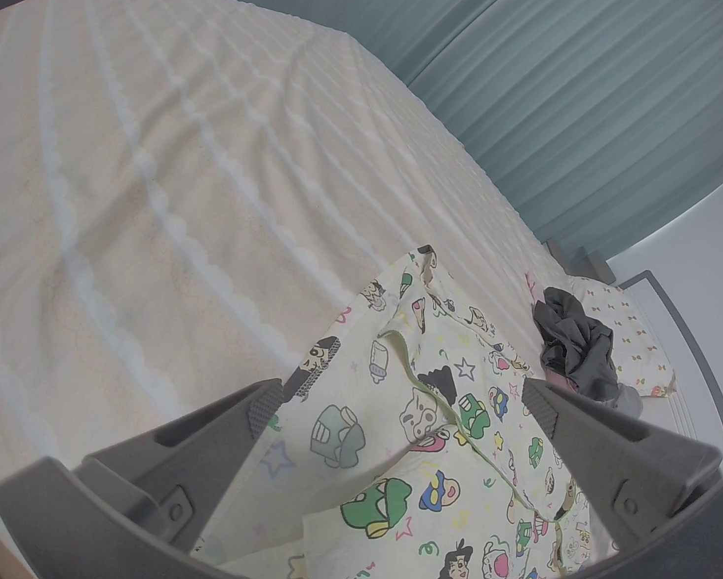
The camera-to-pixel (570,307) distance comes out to 53.4 centimetres.
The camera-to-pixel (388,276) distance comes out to 28.7 centimetres.
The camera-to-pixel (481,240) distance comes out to 53.2 centimetres.
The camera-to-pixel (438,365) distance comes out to 25.6 centimetres.
